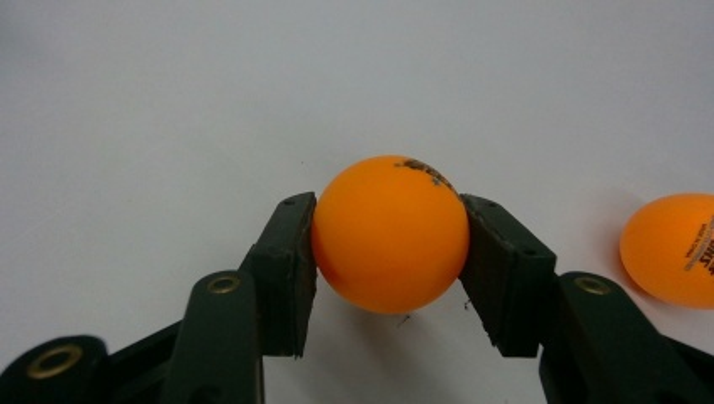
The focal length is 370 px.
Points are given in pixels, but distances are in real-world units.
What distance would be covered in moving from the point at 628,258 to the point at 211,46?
0.204 metres

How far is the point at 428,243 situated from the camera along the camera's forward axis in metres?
0.068

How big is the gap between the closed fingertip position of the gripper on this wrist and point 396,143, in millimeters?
62

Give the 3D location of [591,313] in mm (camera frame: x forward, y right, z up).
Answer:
(57, 37, -18)

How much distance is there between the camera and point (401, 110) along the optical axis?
17.3 centimetres

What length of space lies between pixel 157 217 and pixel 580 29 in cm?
24.2

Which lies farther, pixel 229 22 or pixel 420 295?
pixel 229 22

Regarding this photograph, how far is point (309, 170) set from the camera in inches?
6.10

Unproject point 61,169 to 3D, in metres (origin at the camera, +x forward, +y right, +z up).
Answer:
(0.146, -0.118, 0.013)

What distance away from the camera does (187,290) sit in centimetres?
13.0

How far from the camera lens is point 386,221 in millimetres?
67

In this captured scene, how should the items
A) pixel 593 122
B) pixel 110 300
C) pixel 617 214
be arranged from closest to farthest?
pixel 110 300 < pixel 617 214 < pixel 593 122

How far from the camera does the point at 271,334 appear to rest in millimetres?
67

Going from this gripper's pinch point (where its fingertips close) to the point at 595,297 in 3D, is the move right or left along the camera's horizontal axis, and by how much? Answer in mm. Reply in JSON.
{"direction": "right", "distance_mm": 31}

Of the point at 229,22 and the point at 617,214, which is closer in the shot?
the point at 617,214

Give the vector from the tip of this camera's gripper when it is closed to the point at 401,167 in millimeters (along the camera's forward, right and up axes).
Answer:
(-38, 0, 13)

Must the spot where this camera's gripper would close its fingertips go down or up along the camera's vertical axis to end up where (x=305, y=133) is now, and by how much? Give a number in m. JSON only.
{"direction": "up", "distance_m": 0.037}

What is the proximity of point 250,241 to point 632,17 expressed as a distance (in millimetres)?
254

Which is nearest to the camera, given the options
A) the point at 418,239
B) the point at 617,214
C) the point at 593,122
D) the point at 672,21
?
the point at 418,239

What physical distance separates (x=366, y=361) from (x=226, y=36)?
0.166m

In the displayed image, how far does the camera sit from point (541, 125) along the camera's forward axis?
0.176 m

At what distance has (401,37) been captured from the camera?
194 mm

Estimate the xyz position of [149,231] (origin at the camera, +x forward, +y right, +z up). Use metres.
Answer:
(0.138, -0.078, -0.011)

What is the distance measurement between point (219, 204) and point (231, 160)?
2.1 cm

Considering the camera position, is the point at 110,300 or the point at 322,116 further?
the point at 322,116

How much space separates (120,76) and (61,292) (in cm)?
9.9

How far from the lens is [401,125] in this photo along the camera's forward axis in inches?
6.67
